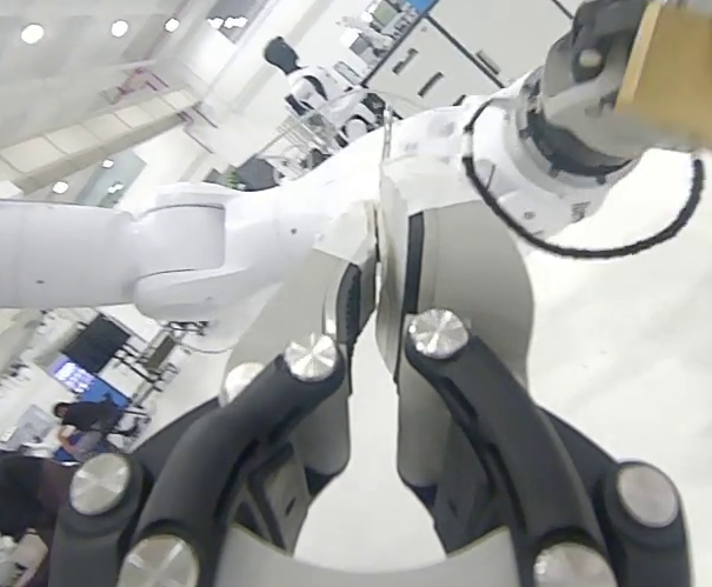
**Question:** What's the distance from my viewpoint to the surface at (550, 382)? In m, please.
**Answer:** 0.456m

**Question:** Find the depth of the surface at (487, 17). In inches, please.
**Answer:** 73.8in

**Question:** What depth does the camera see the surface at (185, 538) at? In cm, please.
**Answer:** 6.7cm

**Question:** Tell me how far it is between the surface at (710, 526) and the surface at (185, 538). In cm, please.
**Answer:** 30.5cm

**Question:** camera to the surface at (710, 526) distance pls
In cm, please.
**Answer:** 29.0cm

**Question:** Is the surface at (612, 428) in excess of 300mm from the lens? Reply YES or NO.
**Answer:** YES

